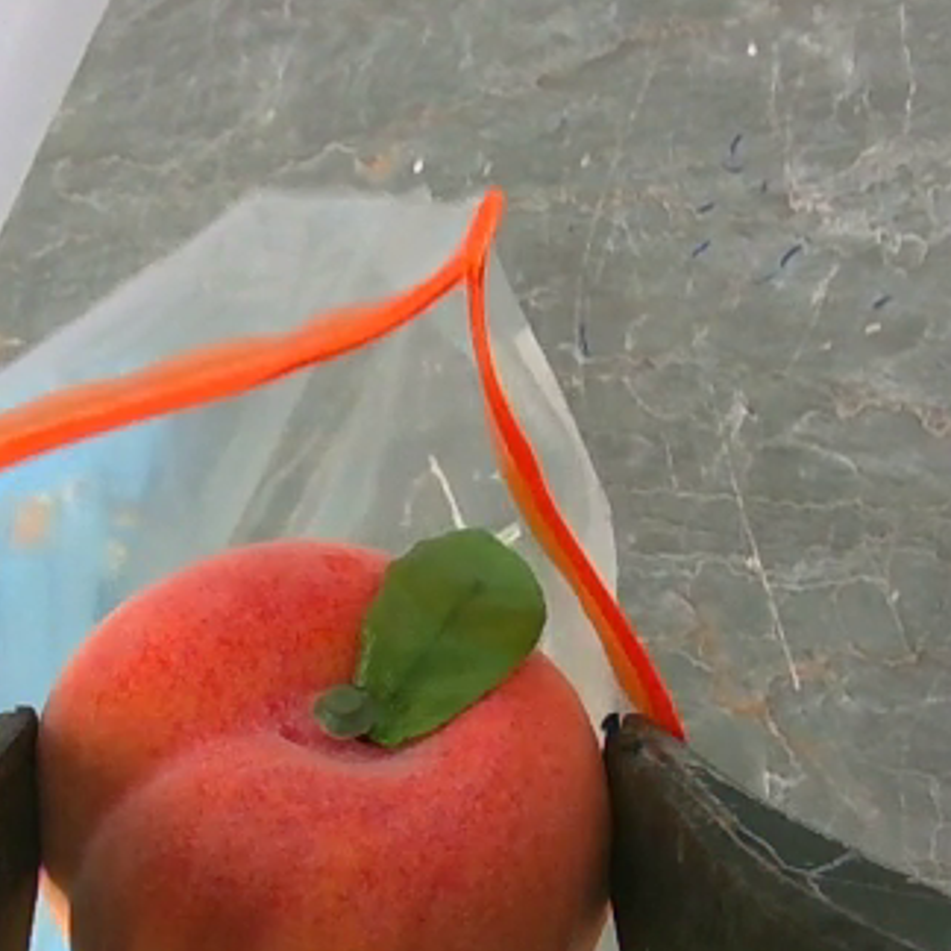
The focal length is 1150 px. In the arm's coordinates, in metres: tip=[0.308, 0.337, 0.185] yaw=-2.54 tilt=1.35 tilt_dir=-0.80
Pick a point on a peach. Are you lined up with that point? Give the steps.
Peach: pixel (333, 934)
Where the gripper would land if lowered vertically: (329, 729)
Gap right in the picture ~ 0.015 m
Gap up in the picture ~ -0.029 m
Picture right, in the arm's axes = (cos(yaw), sin(yaw)) = (cos(-2.54), sin(-2.54)) = (-0.824, -0.566)
Picture up, in the arm's axes = (-sin(yaw), cos(yaw)) = (0.566, -0.824)
Move = gap right * picture right + gap up * picture up = 0.015 * (-0.824, -0.566) + (-0.029) * (0.566, -0.824) = (-0.029, 0.015) m
New position = tip + move = (0.308, 0.337) + (-0.029, 0.015) = (0.279, 0.352) m
Length of the move = sqrt((-0.029)**2 + 0.015**2) = 0.033 m
Lined up (within 0.02 m)? 0.033 >= 0.02, so no
